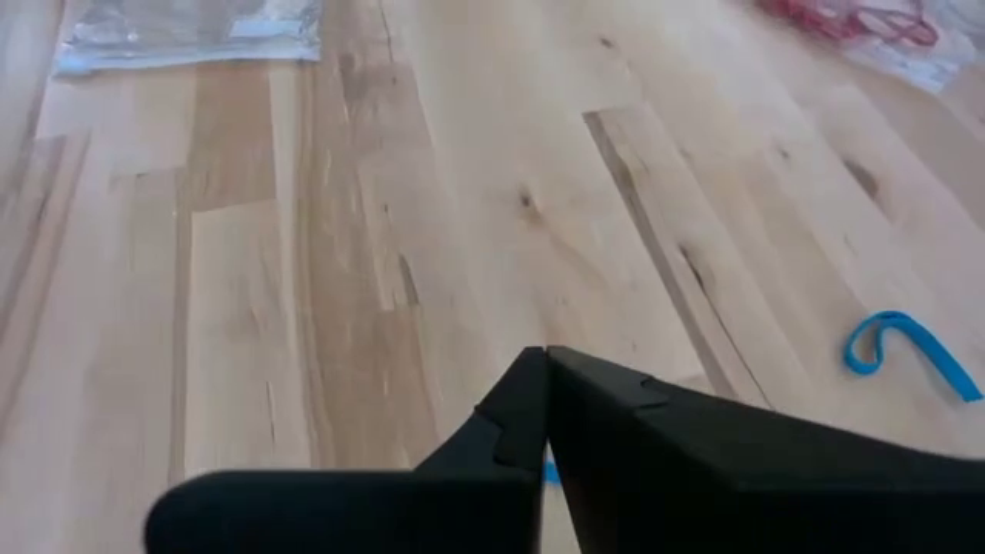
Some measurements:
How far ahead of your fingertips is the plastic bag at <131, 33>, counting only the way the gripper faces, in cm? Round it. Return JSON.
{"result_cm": 26}
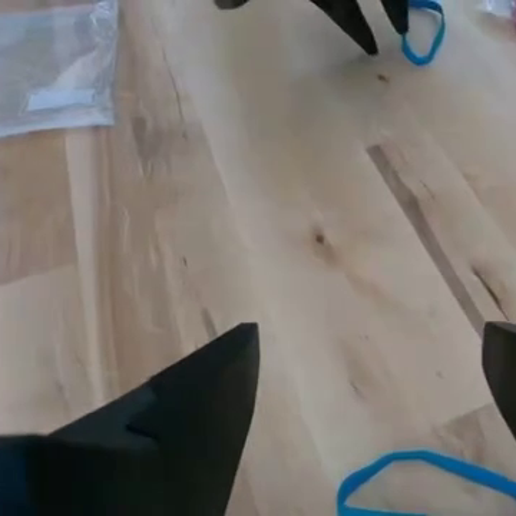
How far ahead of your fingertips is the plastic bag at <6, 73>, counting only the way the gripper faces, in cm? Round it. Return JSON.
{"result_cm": 27}
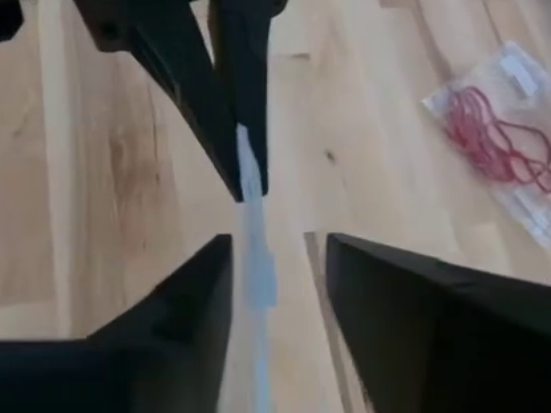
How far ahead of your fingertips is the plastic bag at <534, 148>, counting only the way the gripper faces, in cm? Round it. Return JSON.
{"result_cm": 29}
